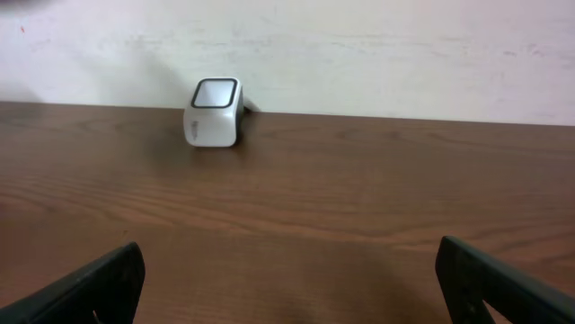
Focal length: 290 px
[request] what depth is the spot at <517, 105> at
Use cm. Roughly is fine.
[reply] about 54 cm
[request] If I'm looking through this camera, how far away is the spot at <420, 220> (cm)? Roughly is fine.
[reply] about 34 cm
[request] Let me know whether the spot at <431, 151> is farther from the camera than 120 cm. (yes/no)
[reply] no
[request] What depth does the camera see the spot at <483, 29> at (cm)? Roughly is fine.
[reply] about 48 cm
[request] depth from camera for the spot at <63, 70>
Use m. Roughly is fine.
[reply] about 0.63 m
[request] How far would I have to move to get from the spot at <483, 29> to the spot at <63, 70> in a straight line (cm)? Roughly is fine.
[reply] about 83 cm
